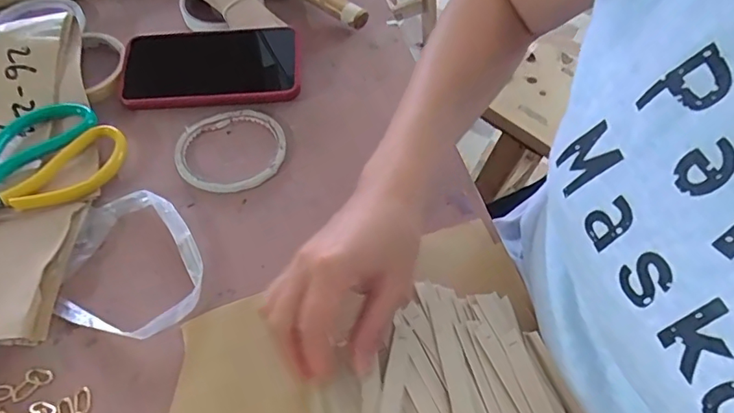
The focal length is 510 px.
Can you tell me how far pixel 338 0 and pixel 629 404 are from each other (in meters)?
0.431

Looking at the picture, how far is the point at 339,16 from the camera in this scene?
0.509 metres

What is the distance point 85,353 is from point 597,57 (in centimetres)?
37.3

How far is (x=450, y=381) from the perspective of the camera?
1.086 ft

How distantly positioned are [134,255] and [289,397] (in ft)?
0.540

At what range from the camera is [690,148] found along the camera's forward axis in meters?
0.212

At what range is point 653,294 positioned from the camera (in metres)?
0.228

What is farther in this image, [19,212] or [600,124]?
[19,212]

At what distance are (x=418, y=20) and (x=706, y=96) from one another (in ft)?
4.098

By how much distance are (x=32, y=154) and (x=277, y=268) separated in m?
0.226

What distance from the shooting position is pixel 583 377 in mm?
308

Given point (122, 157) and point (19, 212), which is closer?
point (19, 212)

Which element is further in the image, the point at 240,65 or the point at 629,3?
the point at 240,65

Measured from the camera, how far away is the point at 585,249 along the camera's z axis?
26.2 centimetres

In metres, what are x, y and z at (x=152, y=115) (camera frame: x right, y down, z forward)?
(-0.197, -0.084, 0.461)

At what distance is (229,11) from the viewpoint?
496mm

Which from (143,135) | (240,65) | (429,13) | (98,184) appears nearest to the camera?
(98,184)

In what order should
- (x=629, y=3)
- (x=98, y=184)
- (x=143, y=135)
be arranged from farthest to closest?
(x=143, y=135)
(x=98, y=184)
(x=629, y=3)

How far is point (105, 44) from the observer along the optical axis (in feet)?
1.650

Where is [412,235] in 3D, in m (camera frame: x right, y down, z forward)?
(0.029, 0.019, 0.327)

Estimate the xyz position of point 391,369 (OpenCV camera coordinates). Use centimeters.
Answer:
(1.6, 10.6, 33.2)

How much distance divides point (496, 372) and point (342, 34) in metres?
0.361

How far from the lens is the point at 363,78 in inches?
19.50
